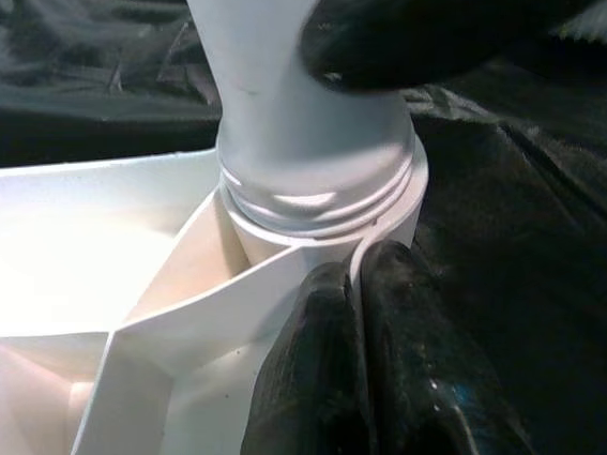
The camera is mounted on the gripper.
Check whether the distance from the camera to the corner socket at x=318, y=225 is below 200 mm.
yes
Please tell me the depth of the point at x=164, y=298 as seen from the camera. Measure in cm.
13 cm
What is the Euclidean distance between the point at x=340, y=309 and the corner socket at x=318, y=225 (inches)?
1 in
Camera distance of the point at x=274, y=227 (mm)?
98 mm
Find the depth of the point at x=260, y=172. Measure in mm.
90 mm
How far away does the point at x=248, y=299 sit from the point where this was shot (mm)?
112 mm
